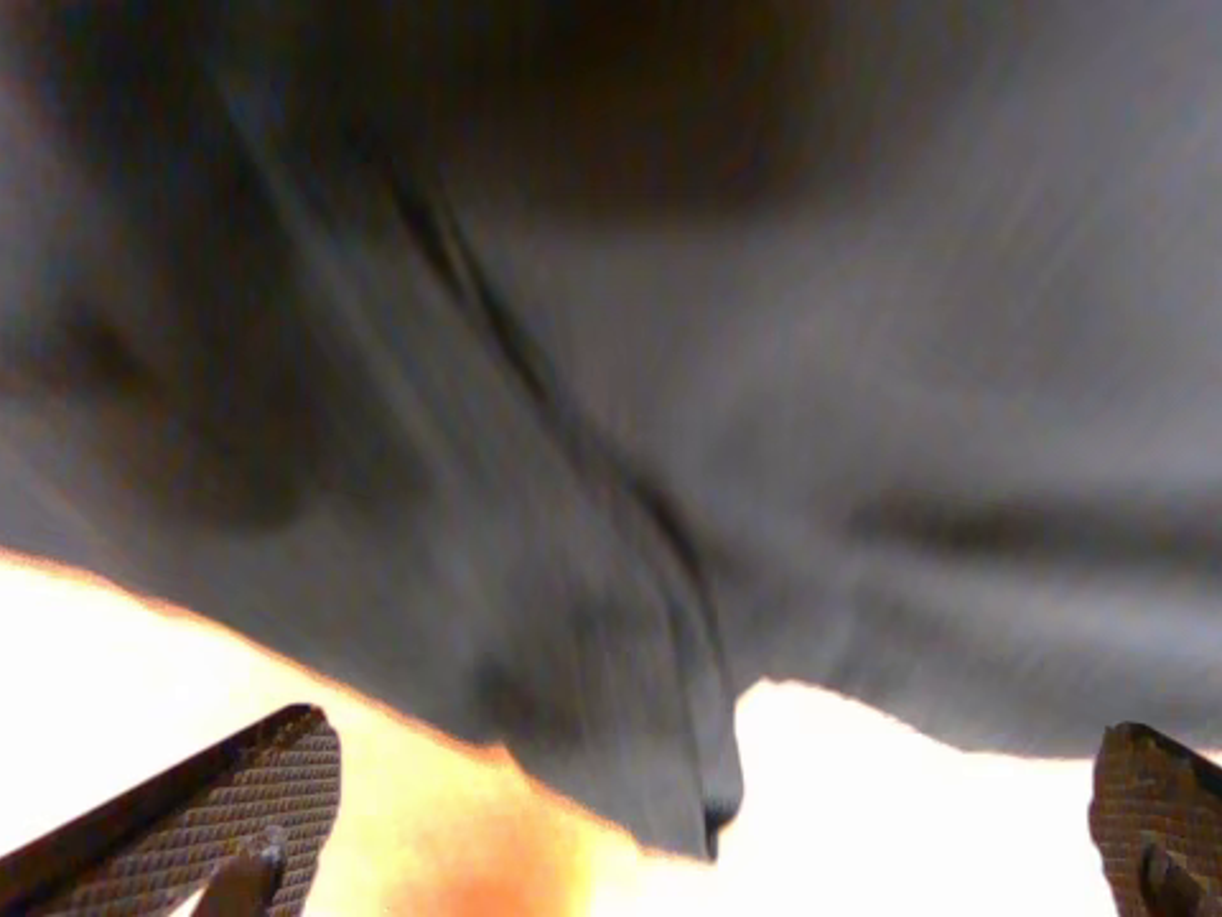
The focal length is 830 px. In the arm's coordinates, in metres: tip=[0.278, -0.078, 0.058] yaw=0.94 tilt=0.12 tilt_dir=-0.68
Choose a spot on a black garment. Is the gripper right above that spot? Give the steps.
Black garment: at (1014, 291)
Spot straight below the gripper: (720, 437)
Error right in the picture ≈ 0.048 m
Error up in the picture ≈ 0.031 m
Picture right, in the arm's axes = (cos(yaw), sin(yaw)) = (cos(0.94), sin(0.94)) = (0.590, 0.808)
Picture up, in the arm's axes = (-sin(yaw), cos(yaw)) = (-0.808, 0.590)
Move = error right · picture right + error up · picture up = 0.048 · (0.590, 0.808) + 0.031 · (-0.808, 0.590) = (0.003, 0.057) m
Goal = tip + move = (0.278, -0.078) + (0.003, 0.057) = (0.281, -0.021) m
Distance to move = √(0.003² + 0.057²) = 0.057 m
Lined up (within 0.02 m)? 0.057 ≥ 0.02, so no
